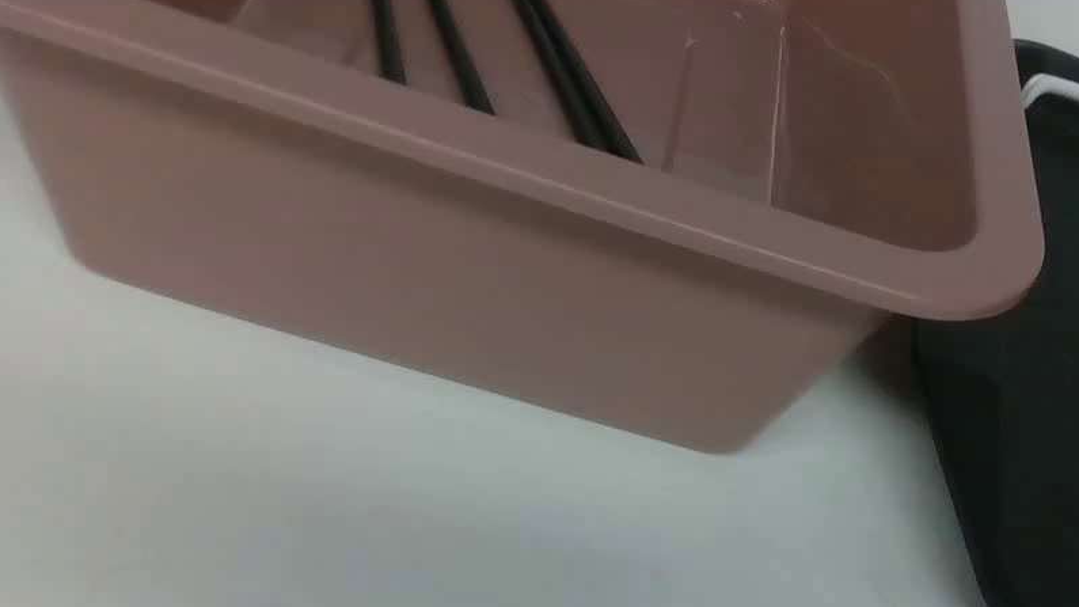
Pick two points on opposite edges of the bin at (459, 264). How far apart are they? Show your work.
Actual span ≈ 20.6 cm
Edge pixels: (37, 174), (1033, 174)
Span in pixels = 1033 - 37 = 996 px
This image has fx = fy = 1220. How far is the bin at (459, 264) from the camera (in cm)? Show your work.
Depth = focal length · actual span / span in pixels = 1220 · 20.6 / 996 = 25.2 cm
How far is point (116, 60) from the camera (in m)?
0.201
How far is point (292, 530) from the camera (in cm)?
25.1
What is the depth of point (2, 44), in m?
0.213
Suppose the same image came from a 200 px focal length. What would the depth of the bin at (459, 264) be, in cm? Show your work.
Depth = focal length · actual span / span in pixels = 200 · 20.6 / 996 = 4.1 cm
